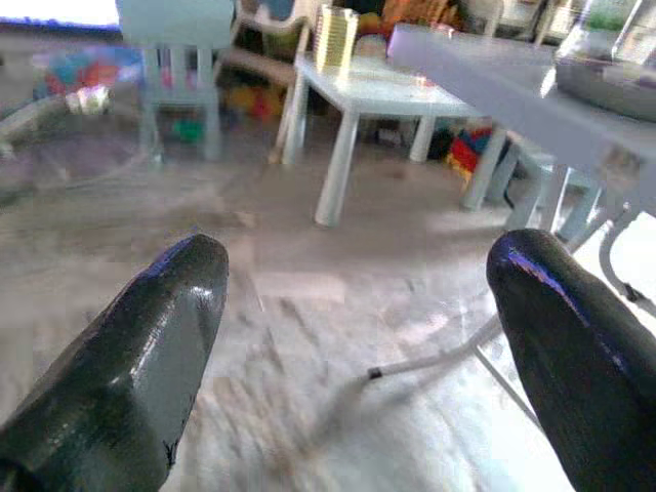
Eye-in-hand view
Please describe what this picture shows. The picture shows a low view across a room's floor between two dark gripper fingers, with tables, chairs and colourful clutter in the background.
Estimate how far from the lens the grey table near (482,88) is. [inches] 18.8 in.
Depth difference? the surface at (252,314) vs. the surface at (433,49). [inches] 22.1 in.
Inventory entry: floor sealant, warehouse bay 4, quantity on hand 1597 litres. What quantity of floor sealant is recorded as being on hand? 1597 litres
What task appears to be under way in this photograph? No clear task; nothing is being held
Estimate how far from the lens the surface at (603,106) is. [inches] 16.7 in.
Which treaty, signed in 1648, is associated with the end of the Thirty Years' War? The Peace of Westphalia
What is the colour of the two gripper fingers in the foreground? The two gripper fingers are black.
